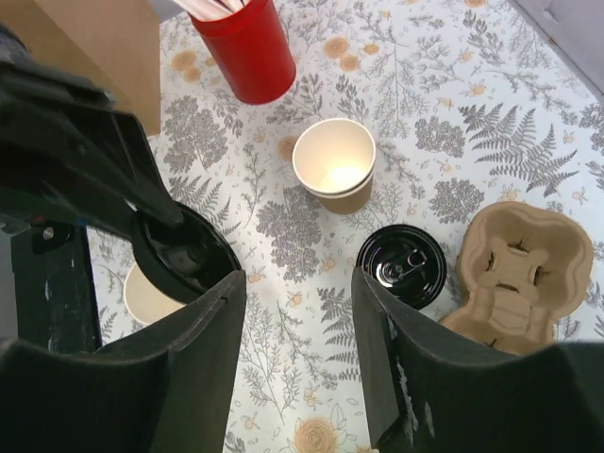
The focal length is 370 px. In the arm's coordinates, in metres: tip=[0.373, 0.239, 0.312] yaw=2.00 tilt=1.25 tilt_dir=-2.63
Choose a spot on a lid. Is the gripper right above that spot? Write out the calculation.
Lid: at (399, 255)
Spot straight below the gripper: (361, 340)
Error right in the picture ≈ 0.050 m
Error up in the picture ≈ 0.080 m
Picture right, in the arm's axes = (cos(yaw), sin(yaw)) = (cos(2.00), sin(2.00)) = (-0.416, 0.909)
Picture up, in the arm's axes = (-sin(yaw), cos(yaw)) = (-0.909, -0.416)
Move = error right * picture right + error up * picture up = 0.050 * (-0.416, 0.909) + 0.080 * (-0.909, -0.416) = (-0.094, 0.012) m
Target = tip + move = (0.373, 0.239) + (-0.094, 0.012) = (0.279, 0.251) m
Length of the move = sqrt((-0.094)^2 + 0.012^2) = 0.095 m
Lined up (within 0.02 m)? 0.095 >= 0.02, so no
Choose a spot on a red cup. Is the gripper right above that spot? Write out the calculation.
Red cup: at (246, 41)
Spot straight below the gripper: (361, 340)
Error right in the picture ≈ -0.112 m
Error up in the picture ≈ 0.347 m
Picture right, in the arm's axes = (cos(yaw), sin(yaw)) = (cos(2.00), sin(2.00)) = (-0.416, 0.909)
Picture up, in the arm's axes = (-sin(yaw), cos(yaw)) = (-0.909, -0.416)
Move = error right * picture right + error up * picture up = -0.112 * (-0.416, 0.909) + 0.347 * (-0.909, -0.416) = (-0.269, -0.246) m
Target = tip + move = (0.373, 0.239) + (-0.269, -0.246) = (0.104, -0.007) m
Length of the move = sqrt((-0.269)^2 + (-0.246)^2) = 0.365 m
Lined up (within 0.02 m)? 0.365 >= 0.02, so no
